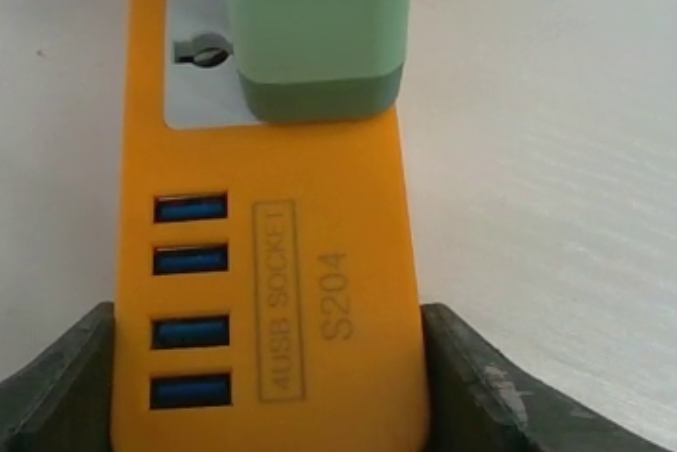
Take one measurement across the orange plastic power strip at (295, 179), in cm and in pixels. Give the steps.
Actual span ~ 4.7 cm
Edges: (124, 174), (402, 183)
Apparent span = sqrt((402 - 124)**2 + (183 - 174)**2) = 278 px
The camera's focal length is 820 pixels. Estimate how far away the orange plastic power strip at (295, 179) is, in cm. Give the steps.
Depth = focal length * actual span / apparent span = 820 * 4.7 / 278 = 13.9 cm
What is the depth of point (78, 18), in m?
0.194
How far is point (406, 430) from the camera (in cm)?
12.0
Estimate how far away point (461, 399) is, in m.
0.108
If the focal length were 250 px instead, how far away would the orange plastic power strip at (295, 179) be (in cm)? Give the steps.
Depth = focal length * actual span / apparent span = 250 * 4.7 / 278 = 4.2 cm
